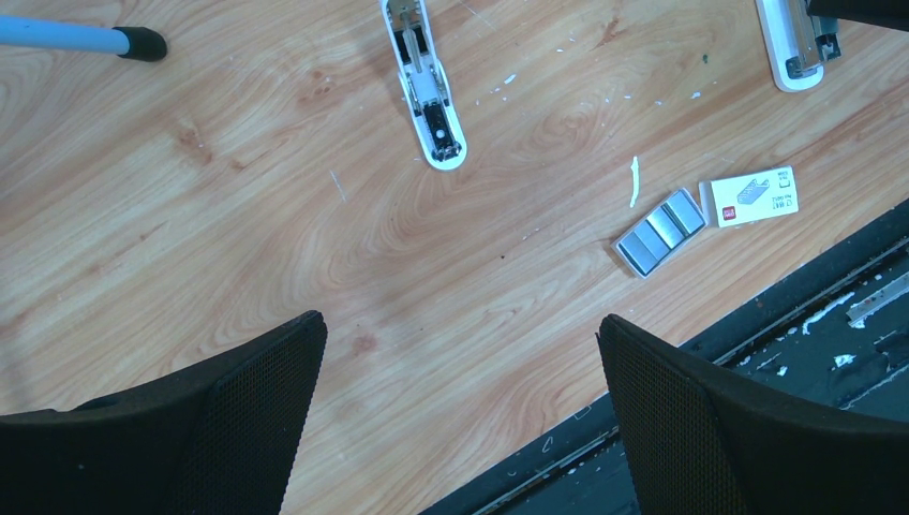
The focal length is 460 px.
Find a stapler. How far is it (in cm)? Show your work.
Position in the image: (421, 72)
Endpoints: (403, 89), (445, 76)
Size in the image = sqrt((445 - 403)^2 + (89 - 76)^2) = 44 px
Real size: about 2.7 cm
Distance = focal length * real size / size in the image = 460 * 2.7 / 44 = 28.2 cm
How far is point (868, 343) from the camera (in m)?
0.315
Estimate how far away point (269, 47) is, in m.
0.298
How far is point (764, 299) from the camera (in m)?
0.316
